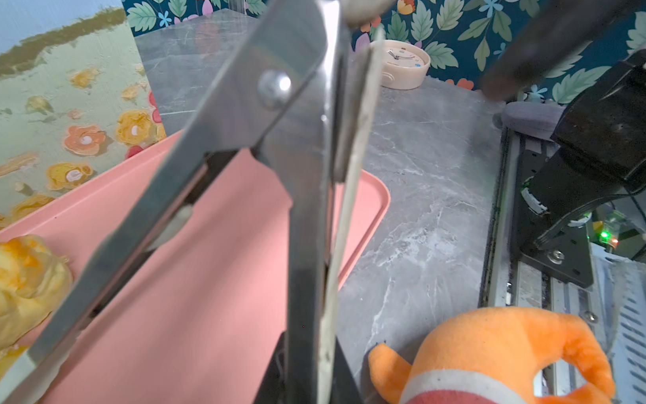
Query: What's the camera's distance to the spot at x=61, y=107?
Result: Close to 21.4 cm.
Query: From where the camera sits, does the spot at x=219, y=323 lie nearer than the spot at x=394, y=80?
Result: Yes.
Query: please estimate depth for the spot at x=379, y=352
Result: That's 20.9 cm.
